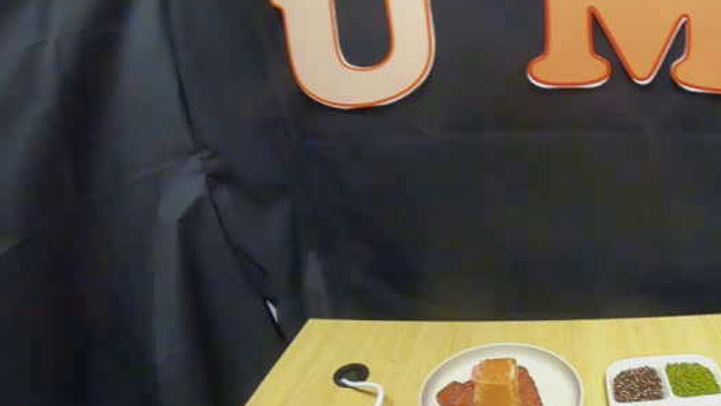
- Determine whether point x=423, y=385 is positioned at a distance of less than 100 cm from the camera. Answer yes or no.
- yes
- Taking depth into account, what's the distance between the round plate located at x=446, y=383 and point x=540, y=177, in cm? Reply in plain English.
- Straight-line distance, the round plate located at x=446, y=383 to point x=540, y=177: 39.4 cm.
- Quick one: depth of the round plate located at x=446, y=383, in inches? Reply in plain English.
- The depth of the round plate located at x=446, y=383 is 20.3 in.
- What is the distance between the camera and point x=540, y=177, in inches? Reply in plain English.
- The distance from the camera to point x=540, y=177 is 26.7 in.
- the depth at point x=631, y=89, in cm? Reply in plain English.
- The z-distance from the camera to point x=631, y=89 is 56.4 cm.
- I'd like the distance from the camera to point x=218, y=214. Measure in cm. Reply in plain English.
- In camera coordinates, point x=218, y=214 has a depth of 91.1 cm.
